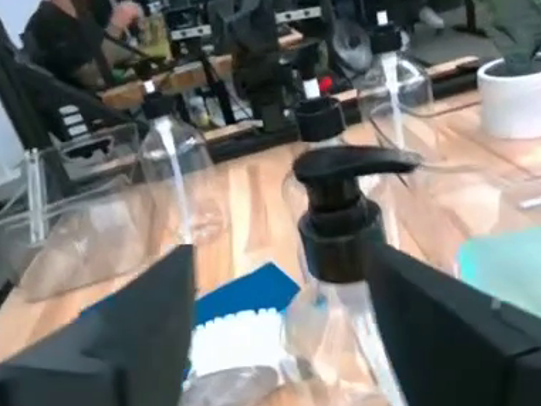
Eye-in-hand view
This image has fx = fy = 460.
**Question:** For this image, is pixel (436, 374) less than 20cm away from the camera?
**Answer:** Yes

**Question:** For this image, is pixel (301, 172) less than 8cm away from the camera?
**Answer:** No

**Question:** For this image, is pixel (222, 185) less than 30cm away from the camera?
**Answer:** No

**Question:** For this image, is pixel (148, 335) less than 4cm away from the camera?
**Answer:** No

**Question:** For this image, is pixel (504, 178) less than 100cm away from the camera?
**Answer:** Yes

**Question:** For this image, is pixel (405, 339) less than 20cm away from the camera?
**Answer:** Yes

**Question:** What's the distance to pixel (232, 280) from the camera position? Roughly is fine.
**Answer:** Approx. 45cm

**Question:** Not the pixel distance, the real one: how far is pixel (222, 185) from pixel (436, 374)? Roughly is fine.
**Answer:** Approx. 59cm

